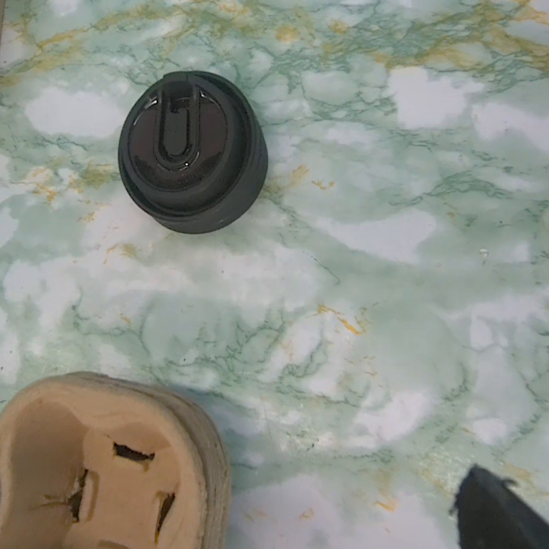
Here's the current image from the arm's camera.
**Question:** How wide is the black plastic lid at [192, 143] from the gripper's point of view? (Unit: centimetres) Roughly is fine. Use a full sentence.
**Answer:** The true width of the black plastic lid at [192, 143] is 9 cm.

